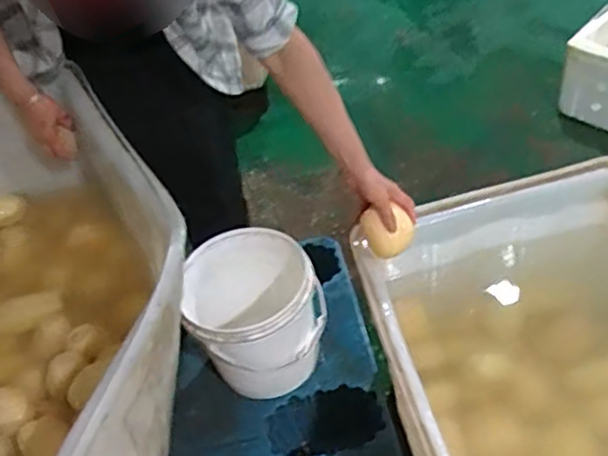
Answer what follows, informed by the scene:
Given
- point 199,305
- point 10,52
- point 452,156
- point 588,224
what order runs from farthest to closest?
point 452,156, point 199,305, point 588,224, point 10,52

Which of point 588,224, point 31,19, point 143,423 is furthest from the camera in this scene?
point 588,224

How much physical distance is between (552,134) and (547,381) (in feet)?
3.783

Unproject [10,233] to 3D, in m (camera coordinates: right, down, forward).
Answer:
(-0.638, 0.012, 1.393)

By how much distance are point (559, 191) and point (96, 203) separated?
0.924 m

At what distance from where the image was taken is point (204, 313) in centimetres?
147.2

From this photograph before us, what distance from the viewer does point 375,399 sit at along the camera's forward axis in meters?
1.365

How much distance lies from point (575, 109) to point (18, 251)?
1672mm

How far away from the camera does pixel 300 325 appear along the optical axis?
123.0cm

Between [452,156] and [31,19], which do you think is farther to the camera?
[452,156]

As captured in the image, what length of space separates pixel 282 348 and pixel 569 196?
62.6cm

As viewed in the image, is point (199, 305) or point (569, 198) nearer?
point (569, 198)

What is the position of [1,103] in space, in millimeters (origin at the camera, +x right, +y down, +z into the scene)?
(-590, -243, 1248)

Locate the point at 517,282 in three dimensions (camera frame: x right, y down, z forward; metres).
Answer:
(0.429, 0.110, 1.327)

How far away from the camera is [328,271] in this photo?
159.0cm

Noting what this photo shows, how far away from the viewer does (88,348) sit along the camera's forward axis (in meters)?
1.118

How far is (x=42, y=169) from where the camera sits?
54.61 inches

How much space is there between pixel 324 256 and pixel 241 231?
313mm

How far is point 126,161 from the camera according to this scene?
3.866ft

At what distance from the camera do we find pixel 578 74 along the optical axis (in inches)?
77.39

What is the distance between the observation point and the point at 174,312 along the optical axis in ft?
3.115

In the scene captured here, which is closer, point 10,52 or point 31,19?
point 31,19

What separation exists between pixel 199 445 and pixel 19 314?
0.449 m
